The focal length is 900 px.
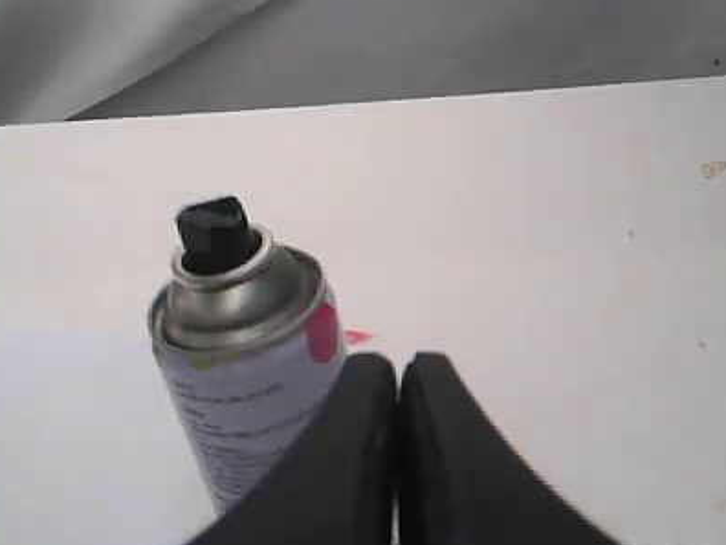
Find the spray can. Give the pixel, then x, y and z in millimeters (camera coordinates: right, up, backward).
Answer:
[244, 362], at (-35, -27, -273)

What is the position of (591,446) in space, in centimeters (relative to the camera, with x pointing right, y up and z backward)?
(9.7, -7.4, -38.9)

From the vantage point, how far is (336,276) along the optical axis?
52.5 cm

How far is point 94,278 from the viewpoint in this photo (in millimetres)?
571

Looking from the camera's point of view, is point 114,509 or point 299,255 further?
point 114,509

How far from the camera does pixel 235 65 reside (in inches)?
40.48

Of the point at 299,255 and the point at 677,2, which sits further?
the point at 677,2

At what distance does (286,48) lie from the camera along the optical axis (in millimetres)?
1006

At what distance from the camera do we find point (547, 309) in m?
0.466

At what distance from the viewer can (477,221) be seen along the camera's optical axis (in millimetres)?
544

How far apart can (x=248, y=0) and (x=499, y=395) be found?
0.676 metres

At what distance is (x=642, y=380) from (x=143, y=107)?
0.809 meters

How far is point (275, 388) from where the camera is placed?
27.9 centimetres

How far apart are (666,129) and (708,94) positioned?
2.22 inches

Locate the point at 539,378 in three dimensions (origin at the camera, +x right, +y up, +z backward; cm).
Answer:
(8.3, -5.0, -42.7)

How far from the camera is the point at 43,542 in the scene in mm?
401

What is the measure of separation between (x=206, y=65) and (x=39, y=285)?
51.9 centimetres

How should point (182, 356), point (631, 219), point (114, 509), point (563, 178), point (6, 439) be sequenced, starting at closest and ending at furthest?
point (182, 356)
point (114, 509)
point (6, 439)
point (631, 219)
point (563, 178)
